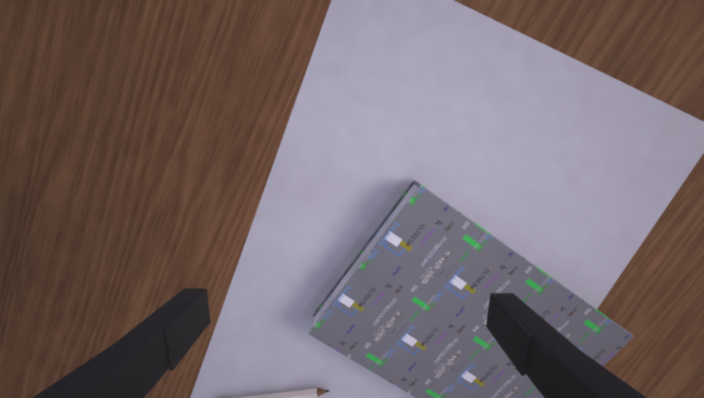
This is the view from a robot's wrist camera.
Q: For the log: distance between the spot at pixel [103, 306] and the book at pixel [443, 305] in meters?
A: 0.279 m or so.
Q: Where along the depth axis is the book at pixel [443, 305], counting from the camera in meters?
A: 0.204 m from the camera.
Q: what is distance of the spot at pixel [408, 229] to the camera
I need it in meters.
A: I'd say 0.192 m.
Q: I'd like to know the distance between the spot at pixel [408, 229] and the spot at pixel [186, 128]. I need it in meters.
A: It's about 0.176 m.
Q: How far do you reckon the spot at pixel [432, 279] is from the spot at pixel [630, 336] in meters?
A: Around 0.160 m, point to point.
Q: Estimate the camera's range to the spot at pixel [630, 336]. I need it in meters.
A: The spot at pixel [630, 336] sits about 0.209 m away.
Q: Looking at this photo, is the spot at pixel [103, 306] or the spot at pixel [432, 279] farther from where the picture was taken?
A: That would be the spot at pixel [103, 306].
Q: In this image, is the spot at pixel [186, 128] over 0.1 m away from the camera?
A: yes
